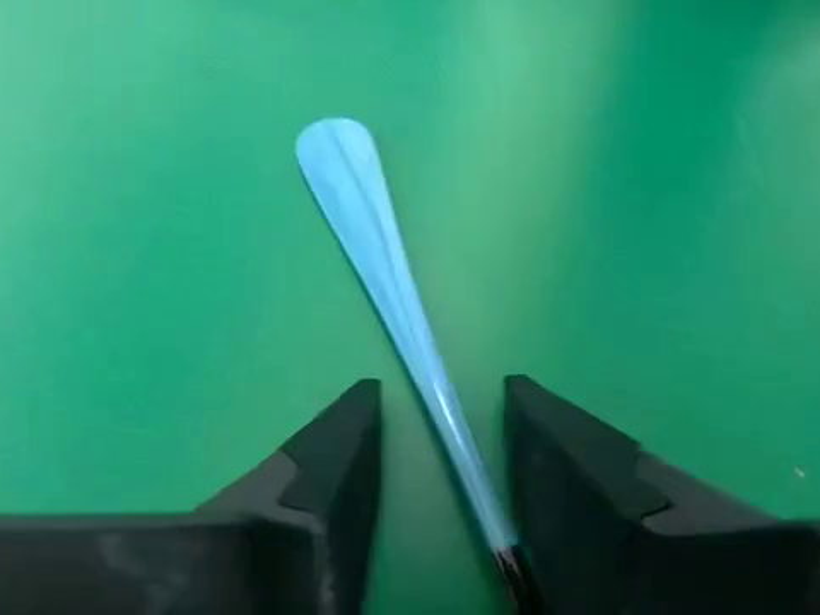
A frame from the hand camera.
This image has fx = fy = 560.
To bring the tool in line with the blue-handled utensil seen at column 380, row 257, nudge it left.
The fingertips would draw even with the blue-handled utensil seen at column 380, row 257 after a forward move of 0.01 meters.
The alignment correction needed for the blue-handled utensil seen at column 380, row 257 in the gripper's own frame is 0.01 meters to the left and 0.03 meters up.
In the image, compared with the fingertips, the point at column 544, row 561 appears lower.
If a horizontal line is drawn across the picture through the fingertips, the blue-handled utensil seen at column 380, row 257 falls above it.
